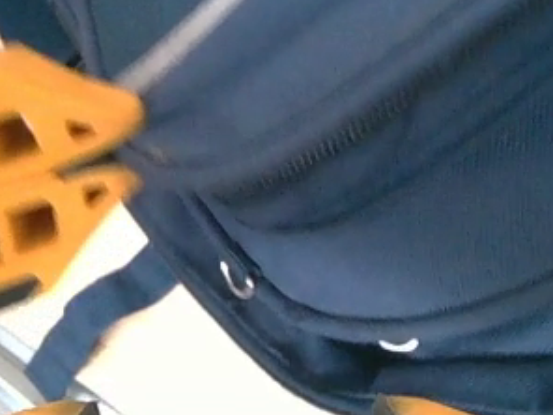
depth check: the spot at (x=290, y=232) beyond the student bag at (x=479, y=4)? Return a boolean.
True
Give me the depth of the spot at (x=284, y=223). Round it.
17 centimeters
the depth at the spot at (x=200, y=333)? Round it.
30 centimeters
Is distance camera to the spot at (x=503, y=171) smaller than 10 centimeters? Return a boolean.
False
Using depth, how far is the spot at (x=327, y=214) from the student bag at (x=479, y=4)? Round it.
6 centimeters
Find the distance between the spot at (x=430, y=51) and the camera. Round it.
14 centimeters
